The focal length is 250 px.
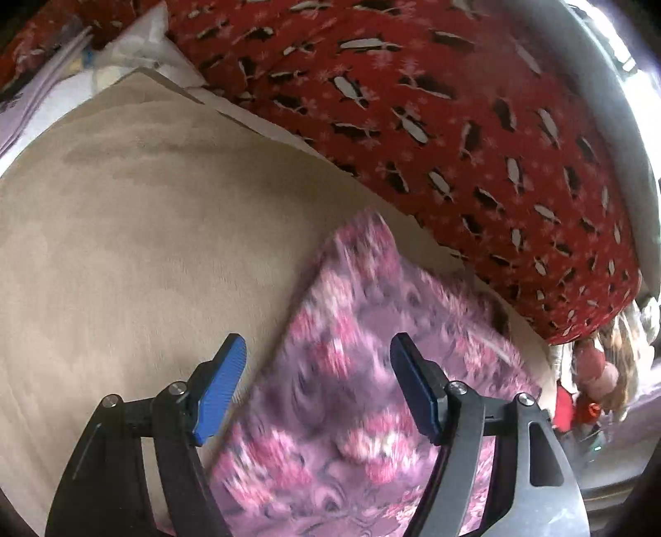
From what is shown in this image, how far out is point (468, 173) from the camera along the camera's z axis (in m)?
0.256

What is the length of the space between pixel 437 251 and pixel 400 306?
10.8 cm

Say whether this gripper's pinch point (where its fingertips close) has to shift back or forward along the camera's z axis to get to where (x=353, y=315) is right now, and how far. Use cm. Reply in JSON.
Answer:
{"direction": "forward", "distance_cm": 4.1}

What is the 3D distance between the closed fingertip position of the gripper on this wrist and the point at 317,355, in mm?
23

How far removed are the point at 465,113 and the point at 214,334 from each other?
1.009 feet

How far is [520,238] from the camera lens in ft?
0.941

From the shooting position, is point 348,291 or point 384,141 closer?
point 348,291

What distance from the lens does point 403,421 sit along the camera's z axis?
0.533ft

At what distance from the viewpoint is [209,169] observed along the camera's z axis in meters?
0.180

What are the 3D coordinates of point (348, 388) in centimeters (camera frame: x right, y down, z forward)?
(1.8, 7.6, 14.9)

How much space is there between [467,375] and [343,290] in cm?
16.4

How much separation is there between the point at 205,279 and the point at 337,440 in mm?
136

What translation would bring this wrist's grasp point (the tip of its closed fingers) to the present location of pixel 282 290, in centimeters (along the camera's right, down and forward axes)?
(-2.6, -2.1, 4.1)

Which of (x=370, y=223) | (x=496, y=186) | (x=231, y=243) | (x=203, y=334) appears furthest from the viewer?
(x=496, y=186)

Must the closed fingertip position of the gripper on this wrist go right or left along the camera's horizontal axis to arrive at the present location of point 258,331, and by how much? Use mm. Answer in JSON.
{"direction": "left", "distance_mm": 40}

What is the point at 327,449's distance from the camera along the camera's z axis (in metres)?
0.134

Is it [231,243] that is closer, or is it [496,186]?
[231,243]

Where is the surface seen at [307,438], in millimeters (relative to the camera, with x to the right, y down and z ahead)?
(-9, 103, 130)

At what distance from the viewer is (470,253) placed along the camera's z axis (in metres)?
0.352

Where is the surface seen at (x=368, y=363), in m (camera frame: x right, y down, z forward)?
(0.032, 0.063, 0.162)

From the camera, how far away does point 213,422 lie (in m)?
0.070

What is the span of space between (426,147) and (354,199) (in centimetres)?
12.1

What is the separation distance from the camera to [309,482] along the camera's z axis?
0.399 feet

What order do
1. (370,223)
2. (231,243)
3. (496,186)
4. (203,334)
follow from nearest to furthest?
(203,334)
(231,243)
(370,223)
(496,186)

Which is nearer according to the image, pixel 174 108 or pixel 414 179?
pixel 174 108

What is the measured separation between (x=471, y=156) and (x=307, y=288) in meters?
0.242

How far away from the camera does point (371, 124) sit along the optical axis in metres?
0.257
